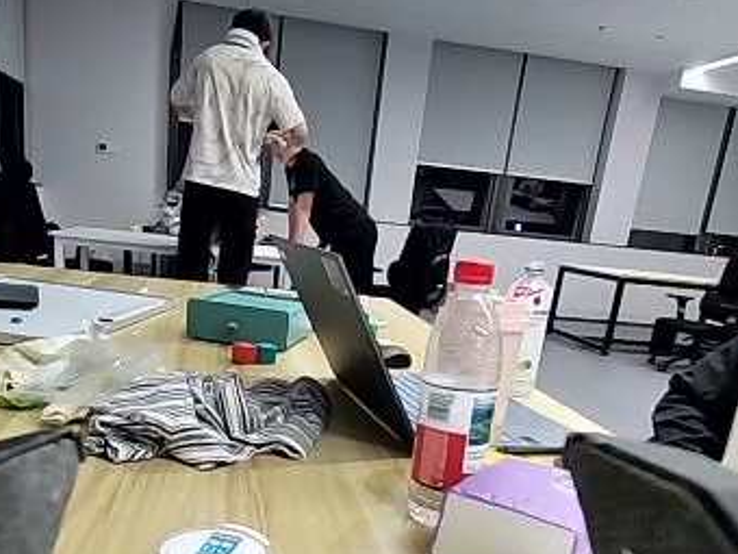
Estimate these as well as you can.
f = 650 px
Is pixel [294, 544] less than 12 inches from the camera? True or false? False
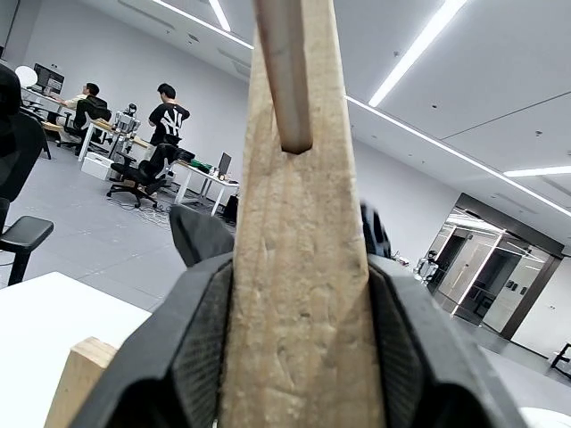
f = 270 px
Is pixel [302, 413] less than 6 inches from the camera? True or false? True
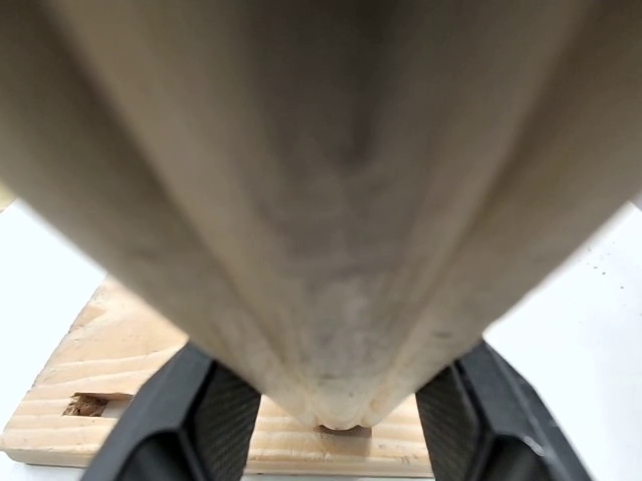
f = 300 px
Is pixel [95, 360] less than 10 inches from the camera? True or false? True
